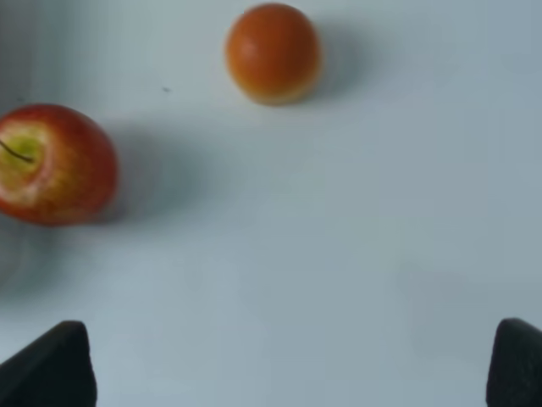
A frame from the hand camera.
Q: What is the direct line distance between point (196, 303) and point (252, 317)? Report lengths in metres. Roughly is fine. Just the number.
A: 0.04
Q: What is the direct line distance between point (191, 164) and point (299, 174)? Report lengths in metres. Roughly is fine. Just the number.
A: 0.08
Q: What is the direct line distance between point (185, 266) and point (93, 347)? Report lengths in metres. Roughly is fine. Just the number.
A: 0.08
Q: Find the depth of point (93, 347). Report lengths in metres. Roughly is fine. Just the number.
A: 0.36
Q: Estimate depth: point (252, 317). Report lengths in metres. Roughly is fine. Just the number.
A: 0.36
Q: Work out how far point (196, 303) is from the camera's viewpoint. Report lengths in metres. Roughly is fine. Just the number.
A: 0.36
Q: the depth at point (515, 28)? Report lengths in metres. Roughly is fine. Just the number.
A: 0.39
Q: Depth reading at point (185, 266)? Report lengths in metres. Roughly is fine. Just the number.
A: 0.37
